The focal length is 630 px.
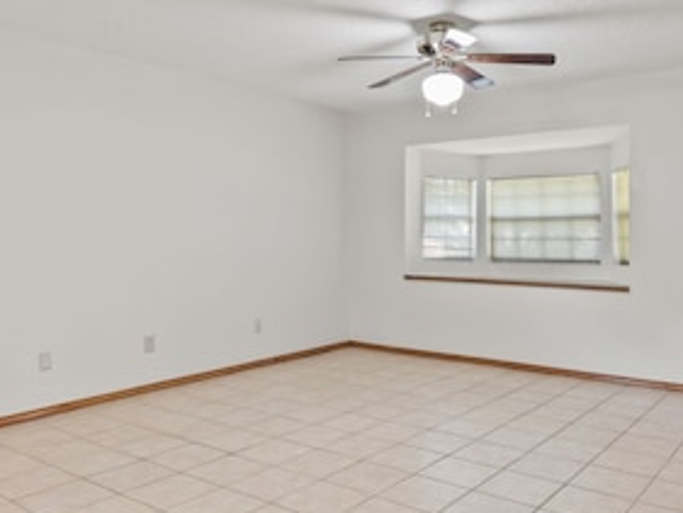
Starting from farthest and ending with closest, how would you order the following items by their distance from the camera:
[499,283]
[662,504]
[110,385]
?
[499,283]
[110,385]
[662,504]

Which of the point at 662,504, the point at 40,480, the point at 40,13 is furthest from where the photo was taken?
the point at 40,13

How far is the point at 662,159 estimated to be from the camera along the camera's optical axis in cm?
475

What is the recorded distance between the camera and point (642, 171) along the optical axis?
4832mm

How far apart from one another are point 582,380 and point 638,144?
1.98 m

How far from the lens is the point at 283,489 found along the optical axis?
3080 millimetres

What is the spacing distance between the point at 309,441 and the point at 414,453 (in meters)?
0.64

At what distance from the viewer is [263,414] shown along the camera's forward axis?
14.3 feet

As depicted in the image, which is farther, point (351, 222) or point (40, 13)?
point (351, 222)

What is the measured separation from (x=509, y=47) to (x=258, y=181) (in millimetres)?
2607

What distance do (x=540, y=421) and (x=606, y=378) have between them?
136cm

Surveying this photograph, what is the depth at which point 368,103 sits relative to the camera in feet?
20.4

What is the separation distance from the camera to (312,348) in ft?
21.3

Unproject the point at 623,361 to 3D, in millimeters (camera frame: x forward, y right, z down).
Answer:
(4991, 2317, 850)

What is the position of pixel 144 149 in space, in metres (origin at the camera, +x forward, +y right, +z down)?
(4.99, -1.47, -0.82)

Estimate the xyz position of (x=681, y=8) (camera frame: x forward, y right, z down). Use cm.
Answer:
(348, 198, -143)

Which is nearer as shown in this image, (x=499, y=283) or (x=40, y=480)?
(x=40, y=480)

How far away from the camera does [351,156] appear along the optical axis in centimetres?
681

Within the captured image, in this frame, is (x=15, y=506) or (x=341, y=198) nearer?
(x=15, y=506)

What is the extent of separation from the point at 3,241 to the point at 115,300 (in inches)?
34.6

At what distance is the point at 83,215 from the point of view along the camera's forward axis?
4651 millimetres

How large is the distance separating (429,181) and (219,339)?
269 cm

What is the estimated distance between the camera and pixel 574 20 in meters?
3.72
